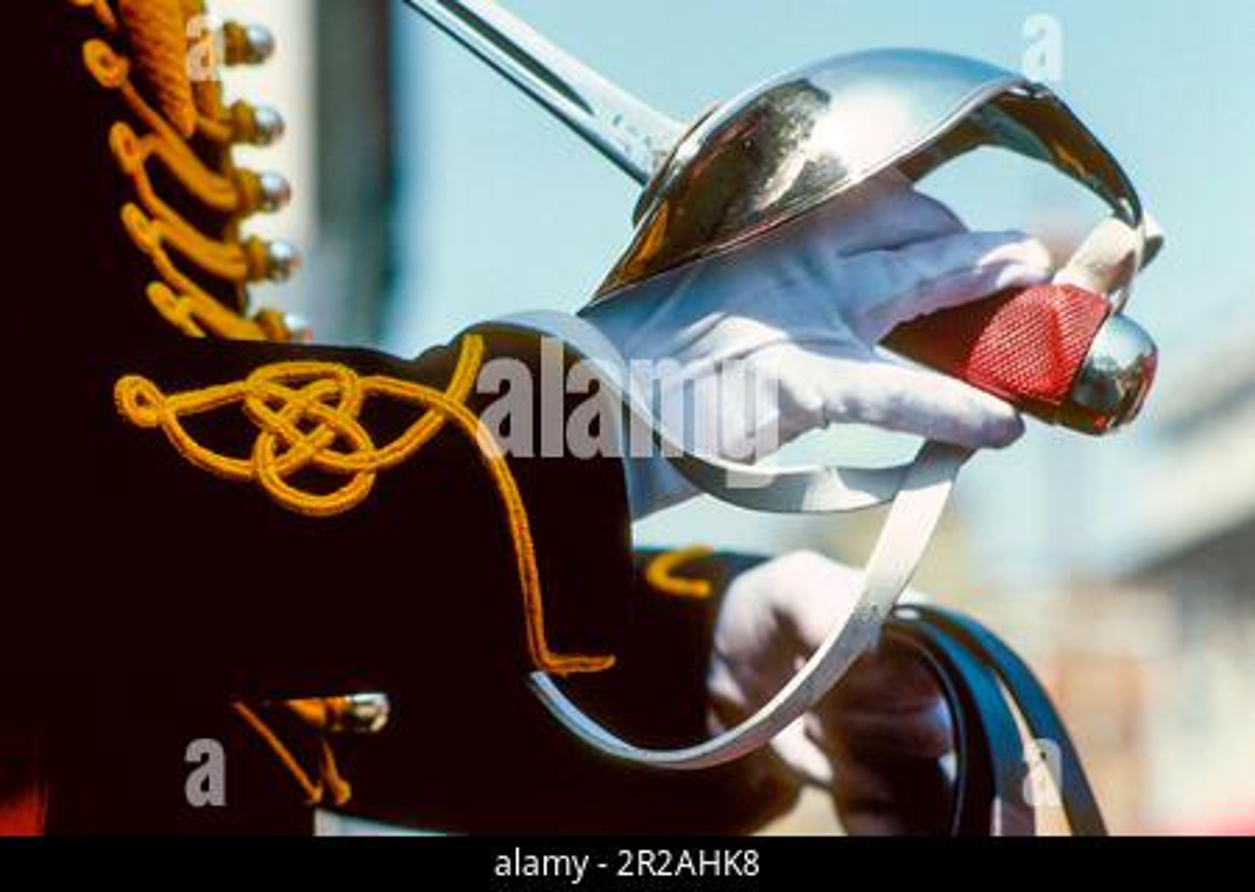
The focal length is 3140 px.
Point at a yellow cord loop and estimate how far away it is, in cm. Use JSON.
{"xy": [350, 452], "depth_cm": 95.2}
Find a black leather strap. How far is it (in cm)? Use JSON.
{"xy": [994, 726], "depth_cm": 108.7}
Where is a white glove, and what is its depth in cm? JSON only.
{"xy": [812, 330], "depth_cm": 98.2}
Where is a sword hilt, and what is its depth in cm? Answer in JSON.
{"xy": [1041, 355], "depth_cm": 97.0}
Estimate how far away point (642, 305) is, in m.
0.993
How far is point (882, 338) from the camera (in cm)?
100.5
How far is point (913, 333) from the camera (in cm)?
100.5
